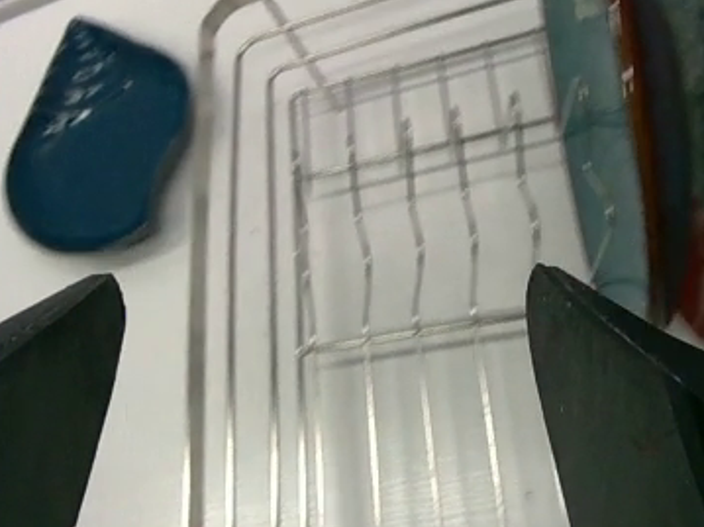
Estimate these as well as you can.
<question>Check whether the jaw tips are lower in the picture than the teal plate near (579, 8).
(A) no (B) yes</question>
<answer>(B) yes</answer>
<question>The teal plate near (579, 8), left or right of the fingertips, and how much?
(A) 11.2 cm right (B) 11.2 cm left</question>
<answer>(A) 11.2 cm right</answer>
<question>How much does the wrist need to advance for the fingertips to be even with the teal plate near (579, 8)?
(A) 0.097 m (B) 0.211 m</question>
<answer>(B) 0.211 m</answer>
